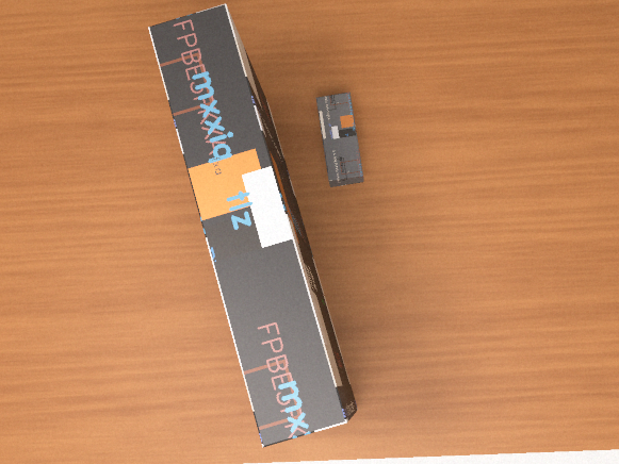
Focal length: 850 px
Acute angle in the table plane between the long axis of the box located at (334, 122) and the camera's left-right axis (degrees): 82
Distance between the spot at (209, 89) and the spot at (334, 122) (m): 0.168
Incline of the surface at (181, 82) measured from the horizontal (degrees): 0
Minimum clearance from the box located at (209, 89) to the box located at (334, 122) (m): 0.026
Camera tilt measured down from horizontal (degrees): 79
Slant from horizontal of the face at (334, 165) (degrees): 0
